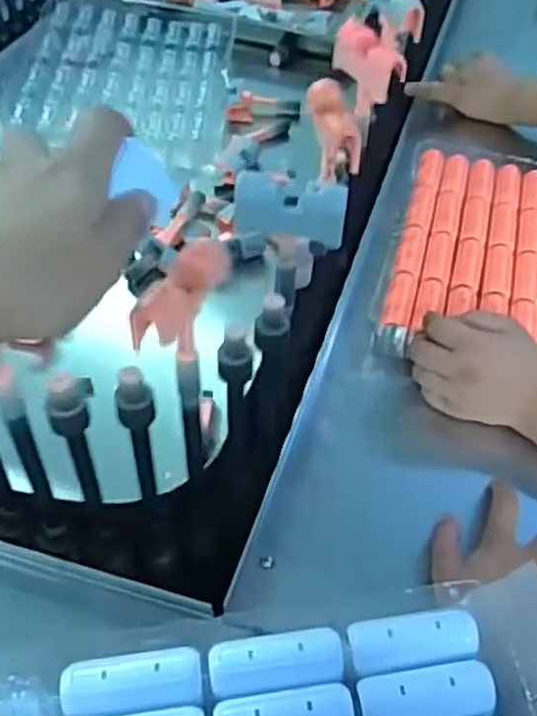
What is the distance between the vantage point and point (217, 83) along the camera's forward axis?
3.451 ft

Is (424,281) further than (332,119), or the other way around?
(424,281)

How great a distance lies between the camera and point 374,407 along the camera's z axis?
2.270 ft

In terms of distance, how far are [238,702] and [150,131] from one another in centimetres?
75.7

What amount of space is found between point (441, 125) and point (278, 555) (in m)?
0.780

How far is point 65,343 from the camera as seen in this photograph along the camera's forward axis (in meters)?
0.730

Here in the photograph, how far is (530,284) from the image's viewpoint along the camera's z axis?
77.9cm

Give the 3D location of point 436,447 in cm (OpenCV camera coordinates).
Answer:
(15.3, 8.1, 65.7)

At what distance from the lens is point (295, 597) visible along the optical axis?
0.553 metres

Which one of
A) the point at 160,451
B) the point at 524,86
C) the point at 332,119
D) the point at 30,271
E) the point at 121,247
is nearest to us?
the point at 30,271

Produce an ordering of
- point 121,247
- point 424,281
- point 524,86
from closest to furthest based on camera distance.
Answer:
point 121,247 → point 424,281 → point 524,86

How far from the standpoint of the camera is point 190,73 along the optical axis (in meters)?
1.071

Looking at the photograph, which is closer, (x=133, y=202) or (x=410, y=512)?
(x=133, y=202)

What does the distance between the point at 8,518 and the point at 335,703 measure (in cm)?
31.9

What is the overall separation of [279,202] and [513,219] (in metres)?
0.461

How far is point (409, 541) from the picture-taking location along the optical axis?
23.07 inches

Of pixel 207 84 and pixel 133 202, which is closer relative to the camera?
pixel 133 202

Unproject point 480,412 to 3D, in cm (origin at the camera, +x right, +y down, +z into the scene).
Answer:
(18.9, 4.8, 64.3)

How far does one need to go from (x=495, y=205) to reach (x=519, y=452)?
346 mm

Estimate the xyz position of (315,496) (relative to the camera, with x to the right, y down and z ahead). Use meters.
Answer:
(0.041, 0.117, 0.617)

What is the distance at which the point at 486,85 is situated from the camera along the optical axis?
105.0 cm

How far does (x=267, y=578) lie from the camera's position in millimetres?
564

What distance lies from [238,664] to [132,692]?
0.195ft
